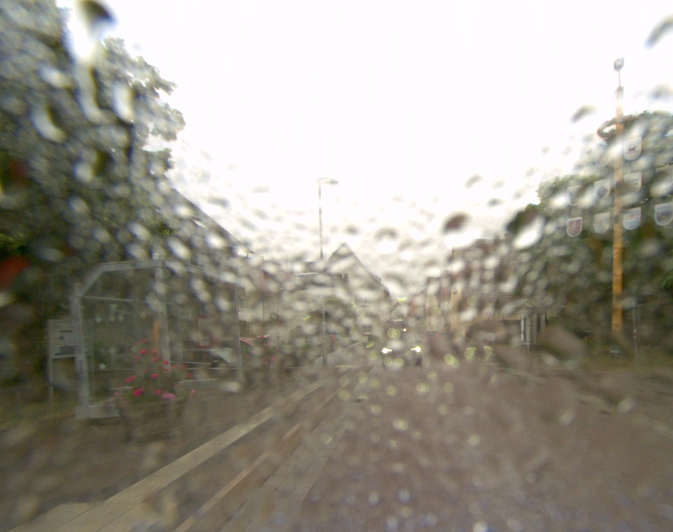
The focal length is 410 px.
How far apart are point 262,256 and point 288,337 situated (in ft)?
59.3

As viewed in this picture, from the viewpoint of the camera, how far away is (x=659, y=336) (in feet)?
72.3

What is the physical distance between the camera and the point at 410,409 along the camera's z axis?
7683 millimetres

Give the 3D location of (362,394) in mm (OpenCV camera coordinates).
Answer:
(722, 3354, 10466)

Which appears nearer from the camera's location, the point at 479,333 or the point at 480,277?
the point at 479,333

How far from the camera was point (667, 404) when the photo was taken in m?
7.09

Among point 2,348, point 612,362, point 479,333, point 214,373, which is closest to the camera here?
point 214,373

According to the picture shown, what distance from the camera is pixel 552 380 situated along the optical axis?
1108 centimetres

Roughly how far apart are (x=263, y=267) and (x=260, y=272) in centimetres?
204

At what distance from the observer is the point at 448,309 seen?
52.8 meters

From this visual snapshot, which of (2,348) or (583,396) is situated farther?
(2,348)

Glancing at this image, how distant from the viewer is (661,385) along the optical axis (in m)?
9.31

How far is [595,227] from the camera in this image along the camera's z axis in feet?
53.6

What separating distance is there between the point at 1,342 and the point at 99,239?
5510 mm

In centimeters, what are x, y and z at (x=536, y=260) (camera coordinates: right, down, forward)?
(1033, -33, 2012)

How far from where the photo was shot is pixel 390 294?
156 ft

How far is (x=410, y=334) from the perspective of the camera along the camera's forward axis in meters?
21.6

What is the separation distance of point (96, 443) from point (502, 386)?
343 inches

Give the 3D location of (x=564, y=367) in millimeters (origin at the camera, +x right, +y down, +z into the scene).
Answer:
(8751, 3784, 14215)

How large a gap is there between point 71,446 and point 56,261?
439 cm

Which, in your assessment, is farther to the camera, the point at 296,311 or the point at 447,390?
the point at 296,311

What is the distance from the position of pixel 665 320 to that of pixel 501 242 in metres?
16.5

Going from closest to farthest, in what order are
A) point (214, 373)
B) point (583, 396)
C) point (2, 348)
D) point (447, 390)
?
point (583, 396)
point (447, 390)
point (214, 373)
point (2, 348)
